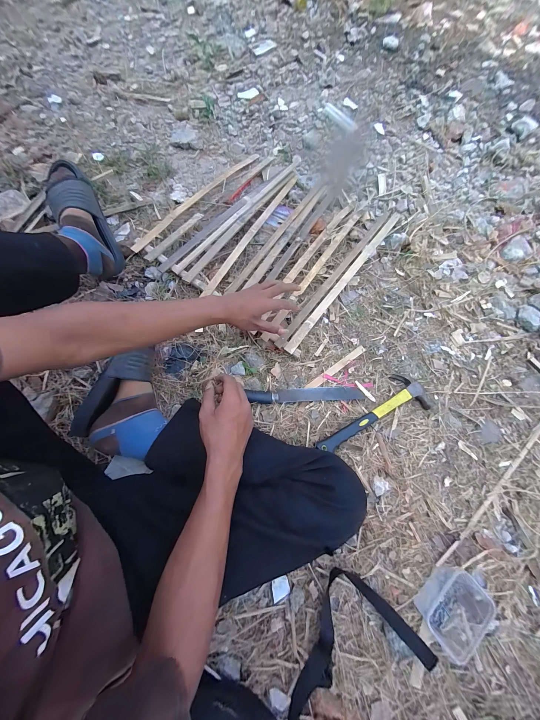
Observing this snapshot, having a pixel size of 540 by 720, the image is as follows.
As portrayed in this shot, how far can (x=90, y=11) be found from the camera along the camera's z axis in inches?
38.31

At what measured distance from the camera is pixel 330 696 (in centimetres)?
37.2

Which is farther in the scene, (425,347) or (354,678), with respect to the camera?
(425,347)

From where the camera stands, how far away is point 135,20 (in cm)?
92.0

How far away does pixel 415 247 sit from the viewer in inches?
25.16

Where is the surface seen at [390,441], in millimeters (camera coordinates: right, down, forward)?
(246, 166, 491)

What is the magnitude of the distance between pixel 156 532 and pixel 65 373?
41.2 cm

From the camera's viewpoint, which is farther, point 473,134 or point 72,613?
point 473,134

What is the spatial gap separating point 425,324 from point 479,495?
373 millimetres

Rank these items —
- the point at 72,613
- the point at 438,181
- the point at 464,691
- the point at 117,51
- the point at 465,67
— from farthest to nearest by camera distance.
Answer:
the point at 117,51, the point at 465,67, the point at 438,181, the point at 464,691, the point at 72,613

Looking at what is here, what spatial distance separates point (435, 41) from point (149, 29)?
1.044 metres

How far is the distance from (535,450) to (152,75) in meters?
1.588

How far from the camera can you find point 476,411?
518mm

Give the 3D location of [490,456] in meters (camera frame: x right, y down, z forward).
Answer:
(0.447, 0.195, 0.487)

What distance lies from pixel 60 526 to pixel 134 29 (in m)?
1.583

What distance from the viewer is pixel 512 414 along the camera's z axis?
52.6 cm

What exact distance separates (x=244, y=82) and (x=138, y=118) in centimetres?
37.8

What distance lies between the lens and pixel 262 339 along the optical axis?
0.540m

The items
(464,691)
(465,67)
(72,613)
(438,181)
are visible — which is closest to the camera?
(72,613)

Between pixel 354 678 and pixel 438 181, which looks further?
pixel 438 181

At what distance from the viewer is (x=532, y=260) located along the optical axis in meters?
0.638

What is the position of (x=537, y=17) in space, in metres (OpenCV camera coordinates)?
(0.966, -1.234, 0.868)

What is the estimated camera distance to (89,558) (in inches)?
11.81
